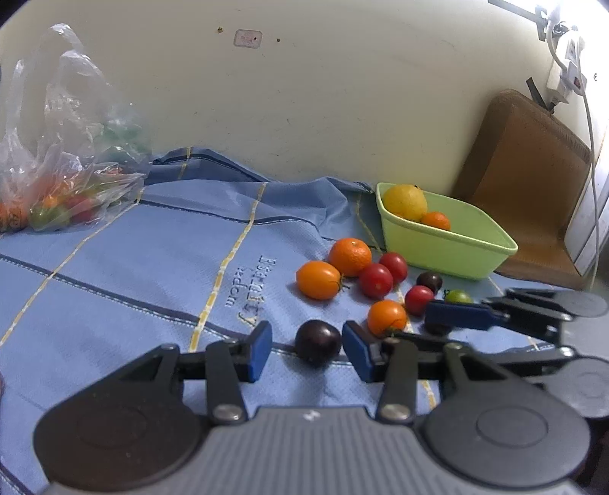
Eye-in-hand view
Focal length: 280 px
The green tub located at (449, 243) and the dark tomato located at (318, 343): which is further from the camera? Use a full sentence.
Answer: Seen from the camera, of the green tub located at (449, 243) and the dark tomato located at (318, 343) the further one is the green tub.
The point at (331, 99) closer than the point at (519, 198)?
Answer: yes
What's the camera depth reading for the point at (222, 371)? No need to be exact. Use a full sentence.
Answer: Seen from the camera, the point at (222, 371) lies at a depth of 8 centimeters.
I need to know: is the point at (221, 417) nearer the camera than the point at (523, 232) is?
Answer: yes
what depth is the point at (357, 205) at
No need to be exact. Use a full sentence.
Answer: The z-distance from the camera to the point at (357, 205) is 39 centimeters.
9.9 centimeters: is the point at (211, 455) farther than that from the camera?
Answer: no
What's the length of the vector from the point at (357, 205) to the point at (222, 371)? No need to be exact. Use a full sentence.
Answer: A straight line from the point at (357, 205) to the point at (222, 371) would be 35 centimeters long.
